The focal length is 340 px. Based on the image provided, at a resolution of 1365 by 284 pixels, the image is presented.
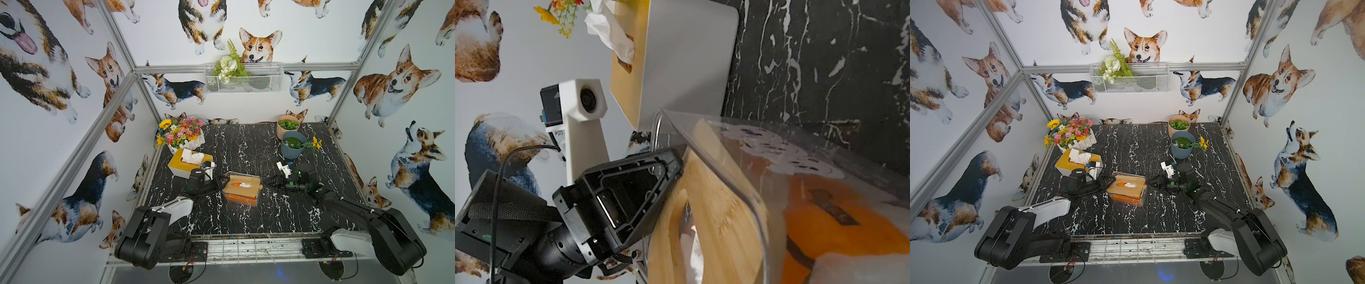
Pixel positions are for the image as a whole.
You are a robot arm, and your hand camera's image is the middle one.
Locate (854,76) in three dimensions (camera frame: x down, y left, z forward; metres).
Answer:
(-0.037, -0.109, 0.224)

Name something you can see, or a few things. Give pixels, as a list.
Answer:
- orange-wrapped tissue paper [844, 239]

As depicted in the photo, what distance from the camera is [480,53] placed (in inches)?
26.40

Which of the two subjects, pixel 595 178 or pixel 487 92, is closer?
pixel 595 178

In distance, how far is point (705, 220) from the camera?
0.168 metres

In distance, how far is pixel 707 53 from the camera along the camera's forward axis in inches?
14.55

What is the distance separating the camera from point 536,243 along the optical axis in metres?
0.338

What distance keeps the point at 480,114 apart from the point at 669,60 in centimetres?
47.4

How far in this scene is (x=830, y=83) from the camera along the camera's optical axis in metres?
0.243

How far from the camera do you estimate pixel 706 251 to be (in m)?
0.157

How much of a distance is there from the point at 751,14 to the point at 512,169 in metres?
0.535

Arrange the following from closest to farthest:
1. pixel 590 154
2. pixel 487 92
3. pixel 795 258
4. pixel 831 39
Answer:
pixel 795 258, pixel 831 39, pixel 590 154, pixel 487 92

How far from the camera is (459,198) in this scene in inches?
25.76

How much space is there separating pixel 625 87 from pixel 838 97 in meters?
0.270

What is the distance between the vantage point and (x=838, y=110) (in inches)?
9.20

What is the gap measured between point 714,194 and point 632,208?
0.124m

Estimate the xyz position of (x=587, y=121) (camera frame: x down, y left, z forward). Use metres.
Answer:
(-0.015, 0.086, 0.325)

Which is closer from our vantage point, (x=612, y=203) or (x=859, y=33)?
(x=859, y=33)
